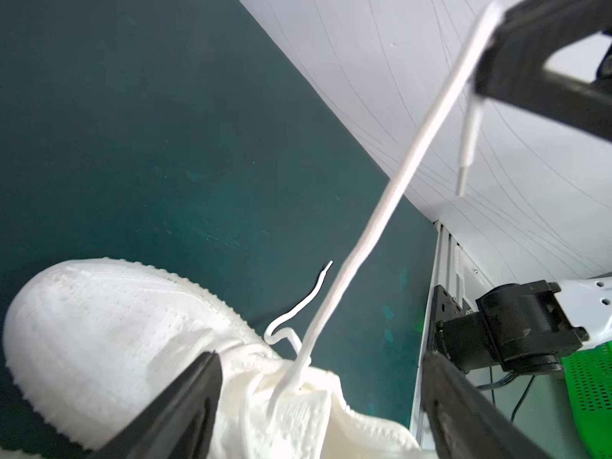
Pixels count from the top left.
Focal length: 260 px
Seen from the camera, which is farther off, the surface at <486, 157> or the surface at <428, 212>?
the surface at <428, 212>
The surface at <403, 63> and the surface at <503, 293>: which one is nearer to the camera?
the surface at <503, 293>
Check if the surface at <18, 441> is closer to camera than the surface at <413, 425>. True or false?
true
